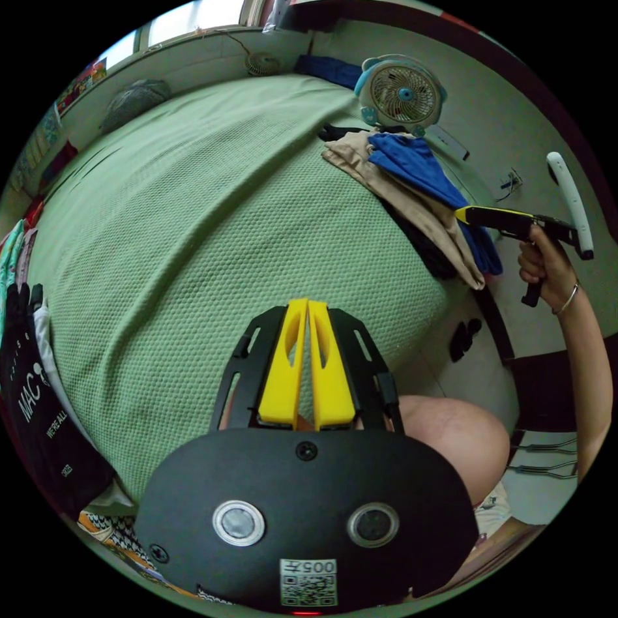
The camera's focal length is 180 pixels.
Prompt: What's the distance from my viewpoint to point <304, 218>?
Response: 263 mm.

Prompt: What is the depth value of point <233, 277>?
Response: 229 mm.

Prompt: What's the distance from my viewpoint to point <257, 216>?
Response: 253 mm.

Prompt: What is the distance between the camera and point <392, 313>?
Response: 244 mm.

Prompt: Length of the straight line joining point <373, 155> and point <257, 216>?
Response: 233 mm.

Prompt: Quick one: depth of point <306, 180>?
Response: 277 mm.

Prompt: Now find how far point <192, 353> is from point <392, 313>.
Response: 268 mm.

